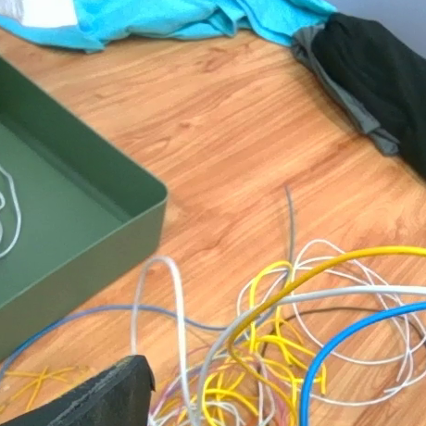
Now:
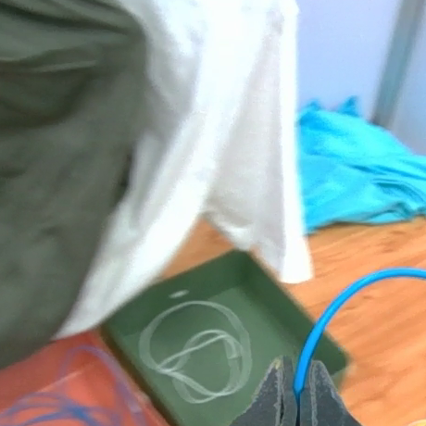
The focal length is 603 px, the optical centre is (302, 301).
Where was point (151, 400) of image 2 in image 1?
out of view
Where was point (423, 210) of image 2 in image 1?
[246, 22]
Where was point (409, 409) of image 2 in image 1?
[257, 256]
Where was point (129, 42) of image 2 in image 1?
out of view
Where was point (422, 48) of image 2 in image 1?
out of view
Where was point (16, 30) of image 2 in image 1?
out of view
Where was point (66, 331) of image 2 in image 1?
out of view
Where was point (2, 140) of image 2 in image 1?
out of view
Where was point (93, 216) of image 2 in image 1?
out of view
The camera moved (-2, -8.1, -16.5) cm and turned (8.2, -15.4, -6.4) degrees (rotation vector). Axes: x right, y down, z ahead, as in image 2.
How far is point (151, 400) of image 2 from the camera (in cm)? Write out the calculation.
In image 1: out of view, so can't triangulate
Estimated depth: about 58.0 cm
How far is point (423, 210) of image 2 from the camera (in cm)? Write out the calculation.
In image 1: (246, 22)
Lens distortion: small
Corrected for the turn = (246, 22) rotated by (-8.2, 15.4, 6.4) degrees = (434, 122)
Disparity in y = 122 - 210 = -88 px
Pixels from centre = 122 - 301 = -179 px
Depth = (focal length * move down - pixels from centre * move ahead) / disparity = (603 * (-8.1) - (-179) * (-16.5)) / (-88) = (-4884.3 - 2953.5) / (-88) = -7837.8 / (-88) = 89.1 cm
